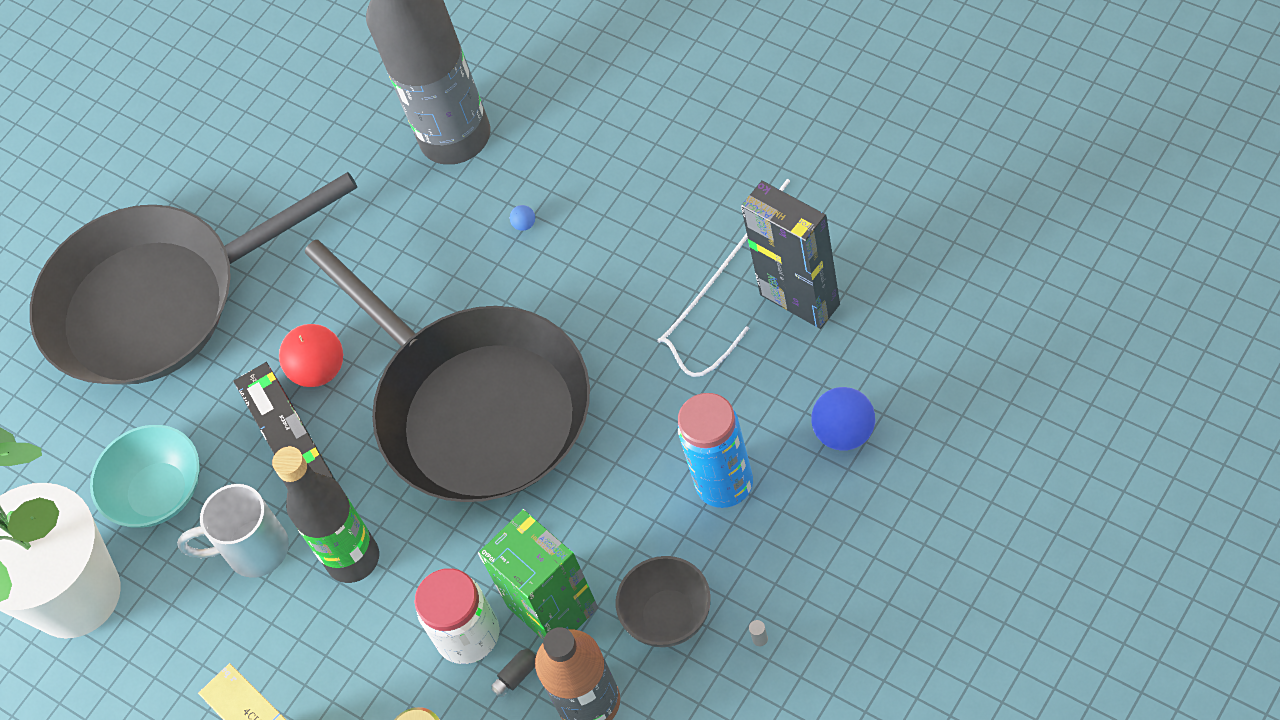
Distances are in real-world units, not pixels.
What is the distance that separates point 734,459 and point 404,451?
0.388m

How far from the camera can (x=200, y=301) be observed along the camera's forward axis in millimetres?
2476

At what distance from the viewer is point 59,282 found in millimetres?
2497

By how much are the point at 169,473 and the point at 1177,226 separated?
3.736 ft

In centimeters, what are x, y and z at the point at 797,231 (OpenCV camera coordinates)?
(16.1, -13.1, 218.1)

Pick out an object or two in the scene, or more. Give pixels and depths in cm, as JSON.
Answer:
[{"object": "box", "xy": [538, 576], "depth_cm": 208.3}]

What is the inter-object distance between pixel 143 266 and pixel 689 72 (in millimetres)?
683

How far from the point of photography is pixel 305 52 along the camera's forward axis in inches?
103.96

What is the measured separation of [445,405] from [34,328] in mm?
495

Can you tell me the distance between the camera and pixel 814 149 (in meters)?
2.448

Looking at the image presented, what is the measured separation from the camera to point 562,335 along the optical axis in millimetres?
2328

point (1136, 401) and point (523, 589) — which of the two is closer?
point (523, 589)

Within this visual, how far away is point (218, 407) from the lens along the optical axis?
240.5 centimetres

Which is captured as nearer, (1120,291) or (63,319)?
(1120,291)

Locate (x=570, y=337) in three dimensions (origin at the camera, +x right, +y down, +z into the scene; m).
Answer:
(-0.077, -0.025, 2.376)

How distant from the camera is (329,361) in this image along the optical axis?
235.5 centimetres

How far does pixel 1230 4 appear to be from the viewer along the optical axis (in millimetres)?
2455

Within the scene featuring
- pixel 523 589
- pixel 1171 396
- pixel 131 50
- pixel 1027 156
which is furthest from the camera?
pixel 131 50
